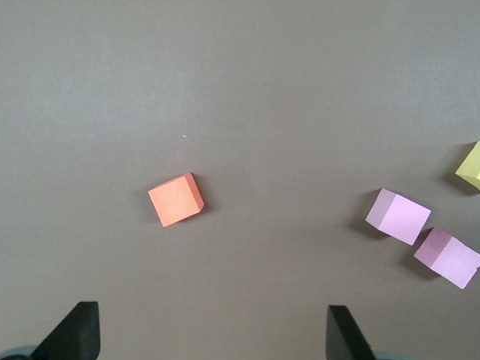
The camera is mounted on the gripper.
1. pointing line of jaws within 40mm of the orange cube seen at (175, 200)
No
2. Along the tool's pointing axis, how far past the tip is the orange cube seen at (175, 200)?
42.8cm forward.
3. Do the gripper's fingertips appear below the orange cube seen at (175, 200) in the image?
Yes.
